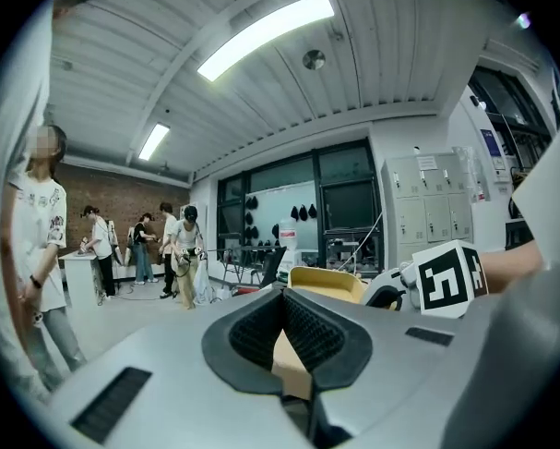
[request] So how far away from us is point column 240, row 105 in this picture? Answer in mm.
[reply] approximately 1907mm
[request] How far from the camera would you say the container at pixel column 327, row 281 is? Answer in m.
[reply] approximately 0.280m
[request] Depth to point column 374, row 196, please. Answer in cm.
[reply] approximately 228.1cm
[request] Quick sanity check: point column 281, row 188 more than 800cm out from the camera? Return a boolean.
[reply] false
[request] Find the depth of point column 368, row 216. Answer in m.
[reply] approximately 2.355m
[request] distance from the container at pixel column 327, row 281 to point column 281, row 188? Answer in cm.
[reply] approximately 302.1cm
